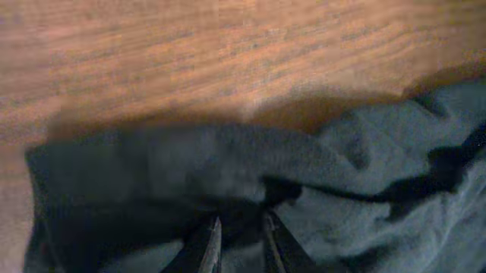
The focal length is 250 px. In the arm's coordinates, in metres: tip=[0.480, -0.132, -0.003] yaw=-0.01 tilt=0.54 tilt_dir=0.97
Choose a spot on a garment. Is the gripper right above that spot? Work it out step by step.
Garment: pixel (370, 186)
Going straight down, the gripper lands at: (236, 219)
Gap right in the image ~ 0.071 m
Gap up in the image ~ 0.009 m
Image right, in the arm's axes = (cos(yaw), sin(yaw)) = (cos(-0.01), sin(-0.01)) = (1.000, -0.010)
Image up, in the arm's axes = (-sin(yaw), cos(yaw)) = (0.010, 1.000)
Move = gap right * image right + gap up * image up = 0.071 * (1.000, -0.010) + 0.009 * (0.010, 1.000) = (0.071, 0.008) m
Target = tip + move = (0.480, -0.132) + (0.071, 0.008) = (0.551, -0.124) m
Distance to move = sqrt(0.071**2 + 0.008**2) = 0.071 m
Lined up (within 0.02 m)? 0.071 >= 0.02, so no
